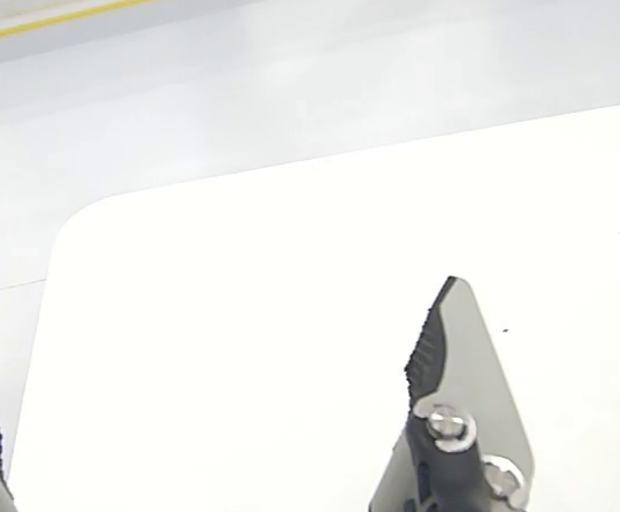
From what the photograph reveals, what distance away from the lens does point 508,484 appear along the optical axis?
93 mm

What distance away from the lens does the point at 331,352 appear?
319mm

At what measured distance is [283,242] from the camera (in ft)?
1.246

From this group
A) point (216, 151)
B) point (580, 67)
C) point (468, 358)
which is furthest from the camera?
point (580, 67)

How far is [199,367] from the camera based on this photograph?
0.313m

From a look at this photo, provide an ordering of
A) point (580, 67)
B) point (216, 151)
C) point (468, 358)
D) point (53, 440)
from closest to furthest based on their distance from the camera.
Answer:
1. point (468, 358)
2. point (53, 440)
3. point (216, 151)
4. point (580, 67)

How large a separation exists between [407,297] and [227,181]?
168mm

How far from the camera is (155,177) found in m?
1.582

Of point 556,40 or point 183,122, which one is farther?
point 556,40

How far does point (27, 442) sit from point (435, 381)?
265 millimetres

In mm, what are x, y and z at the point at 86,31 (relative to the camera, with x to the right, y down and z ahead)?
(-957, -980, 2285)

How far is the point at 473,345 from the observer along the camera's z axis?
0.109 meters

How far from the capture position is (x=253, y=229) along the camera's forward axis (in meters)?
0.389

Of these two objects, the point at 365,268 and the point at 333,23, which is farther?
the point at 333,23

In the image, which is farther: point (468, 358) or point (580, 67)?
point (580, 67)

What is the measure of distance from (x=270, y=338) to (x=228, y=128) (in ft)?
4.881

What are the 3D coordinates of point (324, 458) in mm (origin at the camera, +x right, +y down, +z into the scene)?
(8, 101, 276)

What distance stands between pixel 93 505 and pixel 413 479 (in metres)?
0.227

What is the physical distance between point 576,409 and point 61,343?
0.291 meters

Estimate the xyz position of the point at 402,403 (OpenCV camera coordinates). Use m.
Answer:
(0.048, 0.077, 0.296)

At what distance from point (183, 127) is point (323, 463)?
1.617 meters

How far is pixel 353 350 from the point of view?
319 mm

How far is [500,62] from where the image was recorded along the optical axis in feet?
6.214
